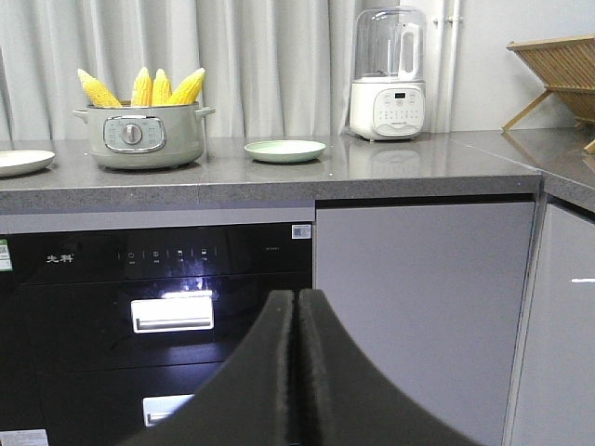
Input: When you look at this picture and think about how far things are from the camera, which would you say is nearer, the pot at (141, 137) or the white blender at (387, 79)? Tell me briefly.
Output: The pot, I think.
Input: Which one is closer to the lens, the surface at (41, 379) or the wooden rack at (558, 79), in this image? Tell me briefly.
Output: The surface at (41, 379) is nearer the lens.
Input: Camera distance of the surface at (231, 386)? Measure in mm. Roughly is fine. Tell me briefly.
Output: Approximately 74 mm.
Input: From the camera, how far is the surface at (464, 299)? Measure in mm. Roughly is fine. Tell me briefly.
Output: Depth: 994 mm.
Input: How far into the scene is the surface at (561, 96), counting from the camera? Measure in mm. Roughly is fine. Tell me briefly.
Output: Somewhere near 1407 mm.
